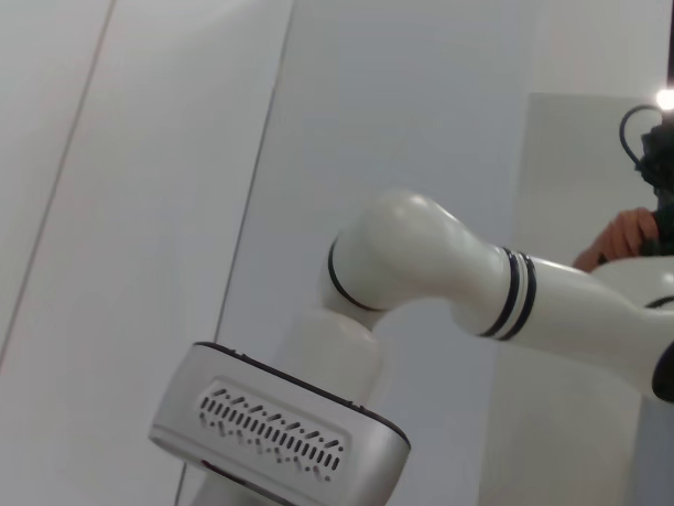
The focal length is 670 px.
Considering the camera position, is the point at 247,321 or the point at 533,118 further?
the point at 533,118

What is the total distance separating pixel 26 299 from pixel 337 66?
66.5cm

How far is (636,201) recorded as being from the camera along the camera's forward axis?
6.084 ft

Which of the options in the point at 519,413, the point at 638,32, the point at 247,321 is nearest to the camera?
the point at 247,321

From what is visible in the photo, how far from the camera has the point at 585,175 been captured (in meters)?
1.89

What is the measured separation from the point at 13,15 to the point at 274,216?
51.1 centimetres

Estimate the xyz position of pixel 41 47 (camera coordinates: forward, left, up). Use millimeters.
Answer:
(582, 255, 177)

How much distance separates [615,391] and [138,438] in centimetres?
129.3

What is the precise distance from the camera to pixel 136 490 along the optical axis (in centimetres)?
76.9

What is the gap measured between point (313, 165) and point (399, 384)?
356mm

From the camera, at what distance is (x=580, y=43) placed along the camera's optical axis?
206.0cm

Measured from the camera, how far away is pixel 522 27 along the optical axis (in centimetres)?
109.4

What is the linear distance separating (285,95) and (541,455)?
1097 millimetres

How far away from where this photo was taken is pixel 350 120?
1055 millimetres

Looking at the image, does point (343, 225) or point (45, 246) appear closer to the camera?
point (45, 246)

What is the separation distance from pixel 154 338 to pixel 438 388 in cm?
38.3

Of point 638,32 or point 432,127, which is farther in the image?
point 638,32

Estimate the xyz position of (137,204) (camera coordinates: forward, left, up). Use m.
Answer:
(0.739, 0.220, 0.053)

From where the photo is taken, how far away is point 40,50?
58.1cm

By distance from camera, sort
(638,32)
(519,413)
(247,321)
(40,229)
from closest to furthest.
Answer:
1. (40,229)
2. (247,321)
3. (519,413)
4. (638,32)

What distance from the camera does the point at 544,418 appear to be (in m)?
1.67

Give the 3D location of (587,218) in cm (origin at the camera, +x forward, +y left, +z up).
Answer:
(184.5, -68.1, 9.3)

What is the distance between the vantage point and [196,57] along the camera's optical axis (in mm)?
842
